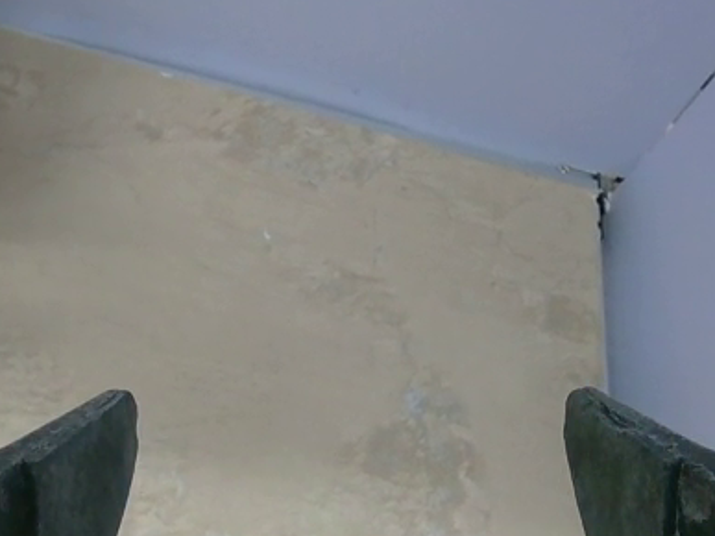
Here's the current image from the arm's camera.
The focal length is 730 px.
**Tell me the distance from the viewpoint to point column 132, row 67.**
25.3 inches

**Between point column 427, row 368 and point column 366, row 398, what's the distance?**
2.2 inches

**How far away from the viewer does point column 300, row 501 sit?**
18.5 inches

